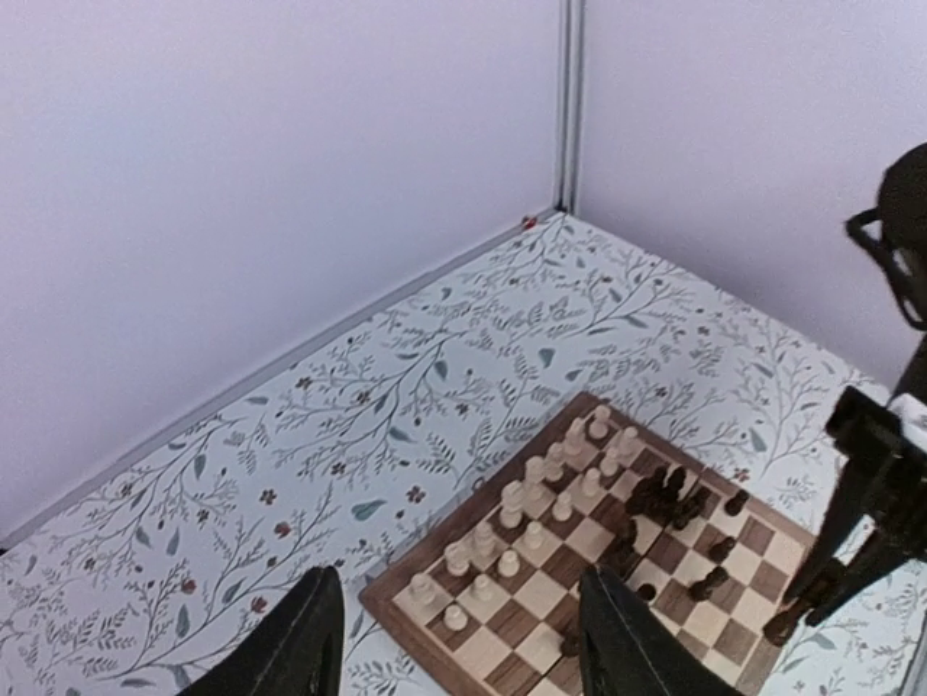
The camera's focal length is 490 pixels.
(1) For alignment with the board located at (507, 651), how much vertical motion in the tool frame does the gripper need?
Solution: down: 9.4 in
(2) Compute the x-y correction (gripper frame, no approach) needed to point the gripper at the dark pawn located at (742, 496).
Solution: right: 9.2 in and down: 7.0 in
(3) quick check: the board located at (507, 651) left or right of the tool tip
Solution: right
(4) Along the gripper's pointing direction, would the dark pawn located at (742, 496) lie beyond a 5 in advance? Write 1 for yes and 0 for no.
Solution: 1
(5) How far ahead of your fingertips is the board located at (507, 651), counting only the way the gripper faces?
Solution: about 4.5 in
